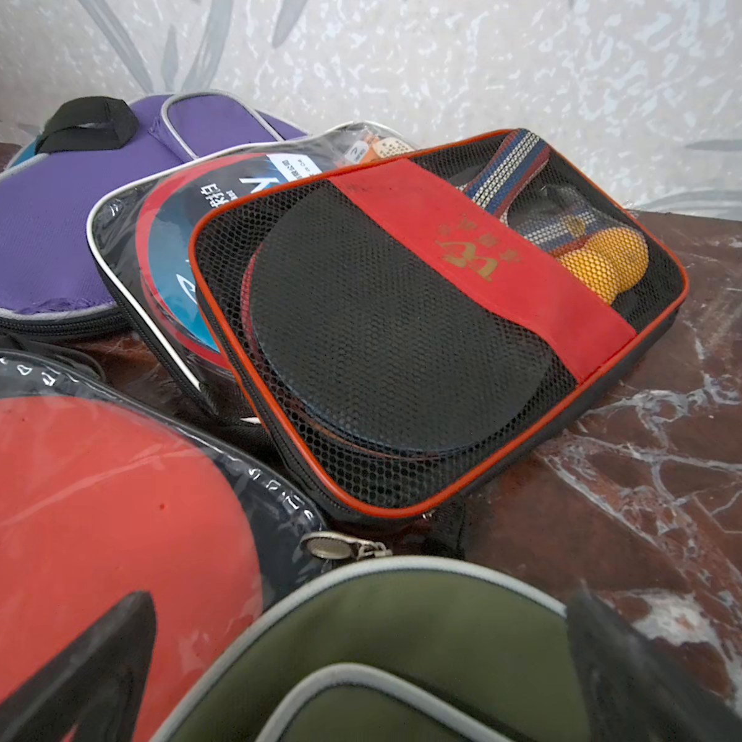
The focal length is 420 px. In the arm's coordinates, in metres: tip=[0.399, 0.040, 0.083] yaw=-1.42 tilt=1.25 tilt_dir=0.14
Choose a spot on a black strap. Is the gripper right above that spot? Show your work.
Black strap: at (94, 122)
Spot straight below the gripper: (355, 655)
Error right in the picture ≈ -0.180 m
Error up in the picture ≈ 0.277 m
Picture right, in the arm's axes = (cos(yaw), sin(yaw)) = (cos(-1.42), sin(-1.42)) = (0.150, -0.989)
Picture up, in the arm's axes = (-sin(yaw), cos(yaw)) = (0.989, 0.150)
Move = error right × picture right + error up × picture up = -0.180 × (0.150, -0.989) + 0.277 × (0.989, 0.150) = (0.247, 0.220) m
Goal = tip + move = (0.399, 0.040) + (0.247, 0.220) = (0.646, 0.260) m
Distance to move = √(0.247² + 0.220²) = 0.331 m
Lined up (within 0.02 m)? 0.331 ≥ 0.02, so no
